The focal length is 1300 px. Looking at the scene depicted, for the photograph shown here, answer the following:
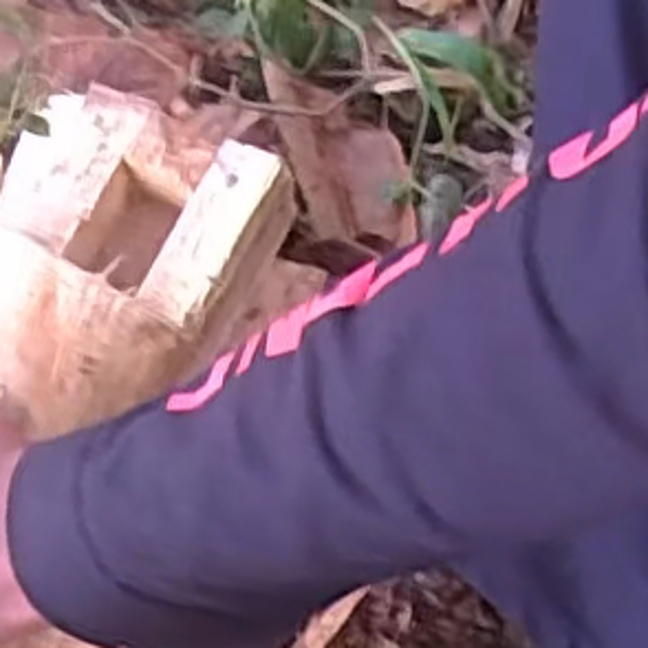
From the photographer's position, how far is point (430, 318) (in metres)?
0.307

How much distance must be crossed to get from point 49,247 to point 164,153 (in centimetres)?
5.8

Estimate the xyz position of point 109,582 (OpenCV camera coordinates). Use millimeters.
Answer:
(-60, 72, 365)

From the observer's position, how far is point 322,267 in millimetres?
557

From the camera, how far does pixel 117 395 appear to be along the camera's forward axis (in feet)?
1.515

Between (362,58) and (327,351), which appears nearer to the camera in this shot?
(327,351)

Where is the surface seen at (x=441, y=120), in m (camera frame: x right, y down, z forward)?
(0.052, -0.090, 0.575)

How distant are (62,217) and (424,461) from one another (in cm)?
23.2

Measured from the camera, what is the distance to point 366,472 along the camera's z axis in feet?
1.060

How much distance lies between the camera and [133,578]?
14.27 inches

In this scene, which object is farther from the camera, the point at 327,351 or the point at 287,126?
the point at 287,126

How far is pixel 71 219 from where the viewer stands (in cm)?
49.8

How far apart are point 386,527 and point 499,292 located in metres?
0.070

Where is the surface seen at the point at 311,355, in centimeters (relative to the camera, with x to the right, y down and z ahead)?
(-0.3, 0.8, 33.4)

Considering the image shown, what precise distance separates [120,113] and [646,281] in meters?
0.288

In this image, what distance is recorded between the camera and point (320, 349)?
0.332 meters

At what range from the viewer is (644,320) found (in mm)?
277

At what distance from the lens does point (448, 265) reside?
31.0 cm

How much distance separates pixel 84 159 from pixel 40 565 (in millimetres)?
193

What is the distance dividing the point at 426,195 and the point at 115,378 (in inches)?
6.85
